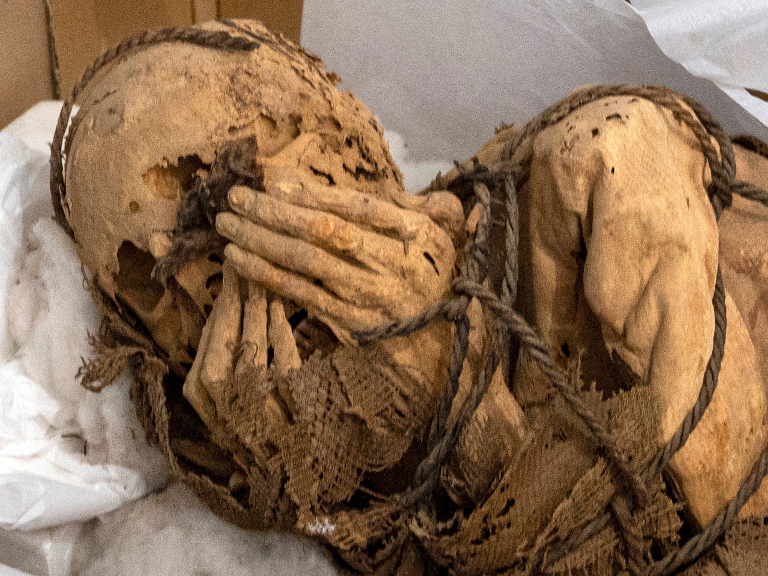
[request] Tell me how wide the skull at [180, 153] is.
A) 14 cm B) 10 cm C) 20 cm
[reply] A
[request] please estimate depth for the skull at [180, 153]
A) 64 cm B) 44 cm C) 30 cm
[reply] B
